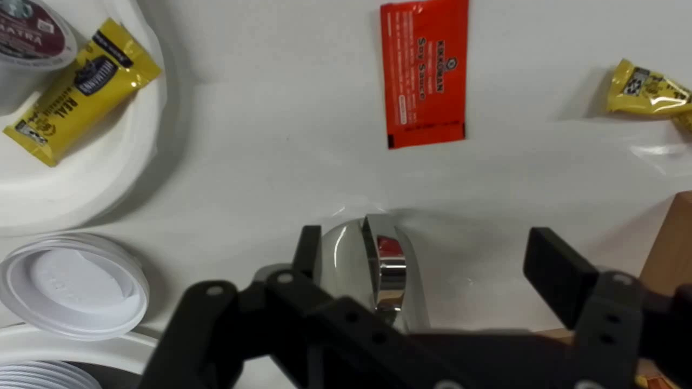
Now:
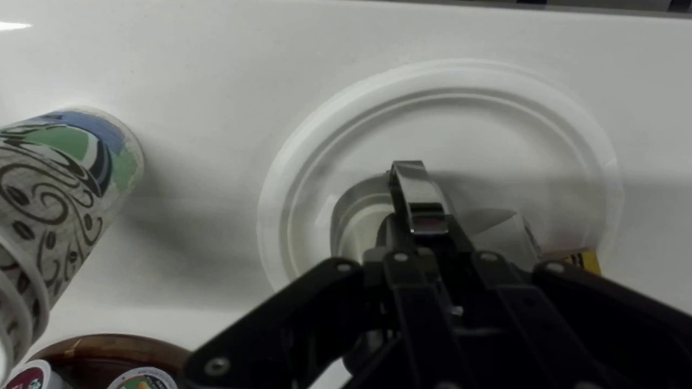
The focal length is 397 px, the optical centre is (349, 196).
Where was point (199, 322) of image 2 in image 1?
out of view
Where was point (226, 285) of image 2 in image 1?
out of view
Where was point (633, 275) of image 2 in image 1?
[267, 67]
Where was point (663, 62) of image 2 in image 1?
out of view
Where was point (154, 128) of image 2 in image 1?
out of view
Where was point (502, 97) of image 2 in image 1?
out of view
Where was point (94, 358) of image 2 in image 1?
out of view
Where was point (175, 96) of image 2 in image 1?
out of view
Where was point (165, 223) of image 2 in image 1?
out of view
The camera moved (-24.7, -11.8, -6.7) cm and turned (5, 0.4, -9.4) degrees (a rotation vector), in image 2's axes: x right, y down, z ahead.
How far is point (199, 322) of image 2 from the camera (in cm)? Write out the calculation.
Same point in image 1: out of view, so can't triangulate
Depth by eye ≈ 32.2 cm
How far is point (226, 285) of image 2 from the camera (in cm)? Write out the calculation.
Same point in image 1: out of view, so can't triangulate
Depth by eye ≈ 30.2 cm
